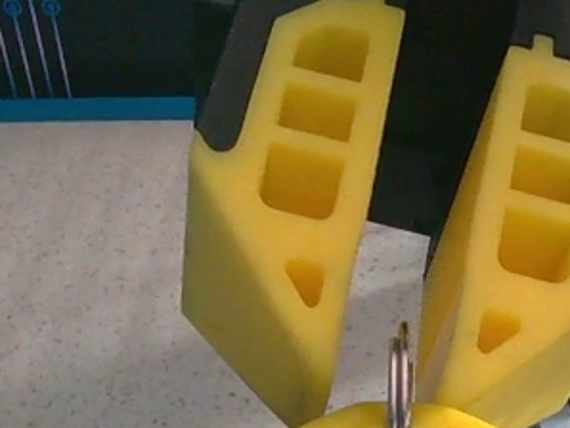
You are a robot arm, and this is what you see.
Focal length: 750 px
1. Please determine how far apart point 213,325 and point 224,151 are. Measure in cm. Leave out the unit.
2.6
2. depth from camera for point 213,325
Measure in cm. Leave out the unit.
11.1
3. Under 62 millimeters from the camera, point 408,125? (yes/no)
No.
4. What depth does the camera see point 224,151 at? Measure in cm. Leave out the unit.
10.4
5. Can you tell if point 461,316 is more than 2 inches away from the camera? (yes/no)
Yes.
